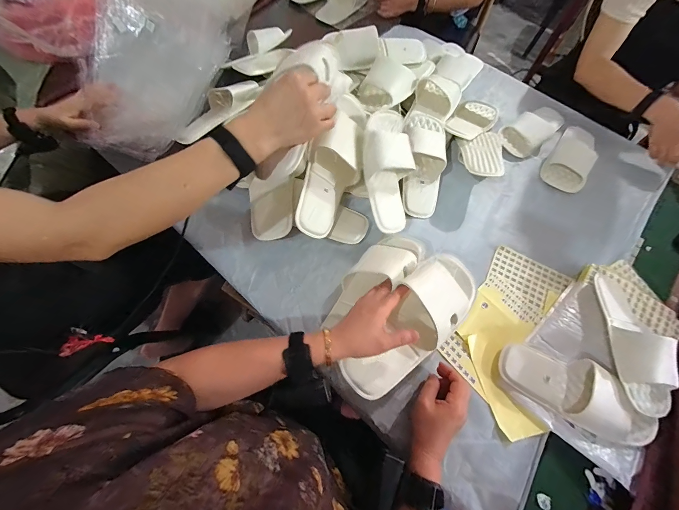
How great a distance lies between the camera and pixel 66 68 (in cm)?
76.0

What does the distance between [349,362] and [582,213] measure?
647 mm

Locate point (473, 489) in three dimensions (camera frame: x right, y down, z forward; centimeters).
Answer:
(20.2, 35.4, 43.2)

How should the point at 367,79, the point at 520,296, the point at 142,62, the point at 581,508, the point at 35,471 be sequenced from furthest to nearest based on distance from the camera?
the point at 142,62
the point at 367,79
the point at 520,296
the point at 581,508
the point at 35,471

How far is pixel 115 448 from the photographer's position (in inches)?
9.26

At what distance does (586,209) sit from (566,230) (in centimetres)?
8.8

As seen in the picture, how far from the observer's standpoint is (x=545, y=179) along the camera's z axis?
68.7cm

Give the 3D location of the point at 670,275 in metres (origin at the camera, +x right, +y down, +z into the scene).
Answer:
(0.700, 0.043, 0.604)

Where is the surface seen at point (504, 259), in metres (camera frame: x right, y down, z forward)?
(0.345, 0.009, 0.596)

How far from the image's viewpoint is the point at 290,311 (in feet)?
1.75

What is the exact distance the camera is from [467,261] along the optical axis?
58.5 cm

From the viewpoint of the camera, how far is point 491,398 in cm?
47.9

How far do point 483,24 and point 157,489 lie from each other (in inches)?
73.55

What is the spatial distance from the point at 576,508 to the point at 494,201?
21.81 inches

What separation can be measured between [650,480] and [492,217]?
18.70 inches

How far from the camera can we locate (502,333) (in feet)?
1.72

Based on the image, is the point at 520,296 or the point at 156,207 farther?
the point at 520,296

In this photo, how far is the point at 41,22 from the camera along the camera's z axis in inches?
26.98

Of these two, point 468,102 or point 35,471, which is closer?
point 35,471

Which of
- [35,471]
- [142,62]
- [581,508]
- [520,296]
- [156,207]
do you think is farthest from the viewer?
[142,62]

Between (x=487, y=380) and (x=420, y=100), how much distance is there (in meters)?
0.61

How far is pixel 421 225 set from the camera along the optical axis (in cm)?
62.0

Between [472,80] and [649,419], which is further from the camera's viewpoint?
[472,80]
